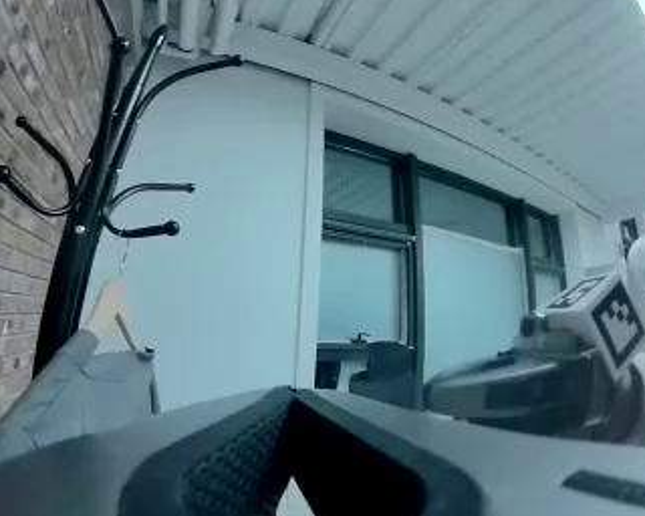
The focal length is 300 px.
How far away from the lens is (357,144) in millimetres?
2366

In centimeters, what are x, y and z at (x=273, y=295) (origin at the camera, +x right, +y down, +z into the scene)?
(-24.7, 19.1, 151.6)

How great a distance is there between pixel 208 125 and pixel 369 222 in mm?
1292

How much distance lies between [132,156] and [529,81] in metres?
2.784

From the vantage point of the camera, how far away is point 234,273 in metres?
1.444

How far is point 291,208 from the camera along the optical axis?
1.645 m

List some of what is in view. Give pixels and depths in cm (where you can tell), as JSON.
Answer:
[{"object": "hanger", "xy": [113, 317]}, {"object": "coat rack", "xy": [95, 208], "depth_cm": 35.6}, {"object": "clothing", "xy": [67, 400]}]

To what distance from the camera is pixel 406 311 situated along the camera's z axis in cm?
232.3

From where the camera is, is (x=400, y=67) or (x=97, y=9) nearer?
(x=97, y=9)

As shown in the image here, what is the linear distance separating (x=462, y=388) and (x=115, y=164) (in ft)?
1.662

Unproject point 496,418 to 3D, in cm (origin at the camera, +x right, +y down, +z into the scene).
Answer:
(13.3, 12.1, 20.4)

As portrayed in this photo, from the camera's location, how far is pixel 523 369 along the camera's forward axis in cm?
21.0

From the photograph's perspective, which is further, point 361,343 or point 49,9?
point 361,343

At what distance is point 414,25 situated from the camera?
1582 millimetres

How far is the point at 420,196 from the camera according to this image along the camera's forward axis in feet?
8.219

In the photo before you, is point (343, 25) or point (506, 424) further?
point (343, 25)

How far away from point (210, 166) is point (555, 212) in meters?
4.470

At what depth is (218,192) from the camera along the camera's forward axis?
147.3 cm
